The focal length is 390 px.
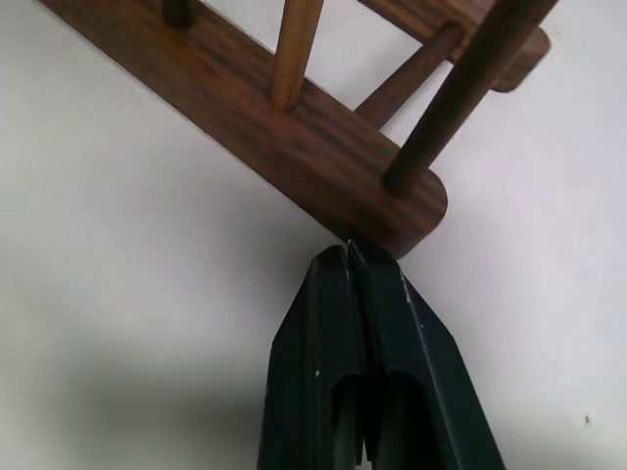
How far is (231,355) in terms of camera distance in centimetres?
9.1

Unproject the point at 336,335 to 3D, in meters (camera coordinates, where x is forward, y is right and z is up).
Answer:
(0.062, 0.004, -0.016)

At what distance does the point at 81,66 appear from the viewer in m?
0.117

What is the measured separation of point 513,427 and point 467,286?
0.035 m

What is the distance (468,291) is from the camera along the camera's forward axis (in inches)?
4.04

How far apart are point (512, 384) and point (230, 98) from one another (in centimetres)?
10.5

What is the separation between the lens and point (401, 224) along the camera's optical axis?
0.095 metres

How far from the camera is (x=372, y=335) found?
63 millimetres

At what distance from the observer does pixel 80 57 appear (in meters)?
0.119

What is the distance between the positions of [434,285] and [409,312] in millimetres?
40

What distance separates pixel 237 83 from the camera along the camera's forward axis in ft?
0.352

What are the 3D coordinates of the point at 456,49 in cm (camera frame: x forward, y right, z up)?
(14.3, 5.5, 6.9)

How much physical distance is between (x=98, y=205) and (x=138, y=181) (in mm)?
12

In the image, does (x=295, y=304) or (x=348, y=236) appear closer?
(x=295, y=304)

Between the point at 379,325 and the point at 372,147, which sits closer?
the point at 379,325

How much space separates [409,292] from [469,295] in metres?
0.041

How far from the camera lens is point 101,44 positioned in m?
0.122

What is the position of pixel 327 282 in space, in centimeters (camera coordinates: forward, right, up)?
(7.3, 0.4, -0.9)

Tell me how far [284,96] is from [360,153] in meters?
0.025

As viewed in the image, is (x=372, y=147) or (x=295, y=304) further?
(x=372, y=147)

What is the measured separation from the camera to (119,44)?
0.118 m
